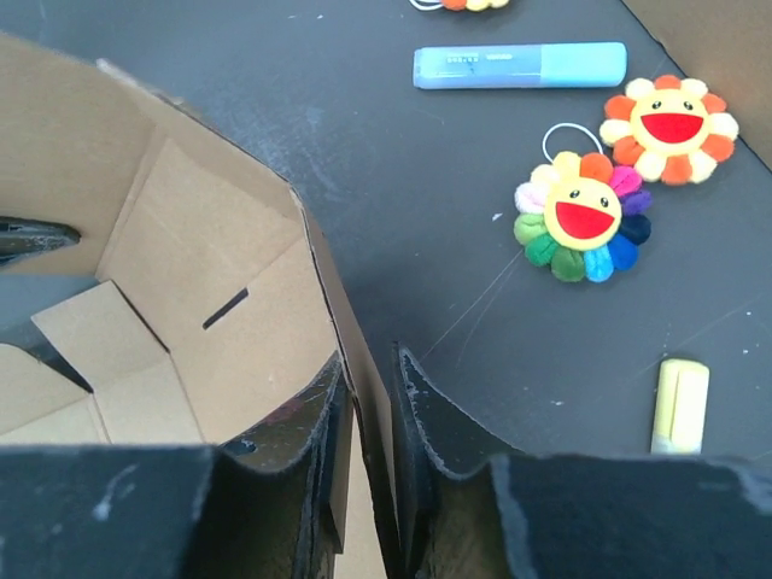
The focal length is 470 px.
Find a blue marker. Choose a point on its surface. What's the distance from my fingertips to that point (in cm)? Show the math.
Where the fingertips would meet: at (374, 357), depth: about 14.9 cm
Blue marker: at (585, 65), depth: about 25.9 cm
Forward = object depth - fingertip depth = 25.9 - 14.9 = 11.0 cm
Right of the fingertips: about 11.4 cm
Down from the fingertips: about -14.6 cm
Total distance = sqrt(forward^2 + right^2 + down^2) = sqrt(11.0^2 + 11.4^2 + (-14.6)^2) = 21.5 cm
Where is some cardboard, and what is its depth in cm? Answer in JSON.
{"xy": [697, 30], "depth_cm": 24.5}
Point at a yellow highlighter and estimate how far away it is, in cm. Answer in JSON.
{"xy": [682, 395], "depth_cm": 24.7}
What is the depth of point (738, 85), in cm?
24.4
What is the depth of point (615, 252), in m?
0.25
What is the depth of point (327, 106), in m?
0.29
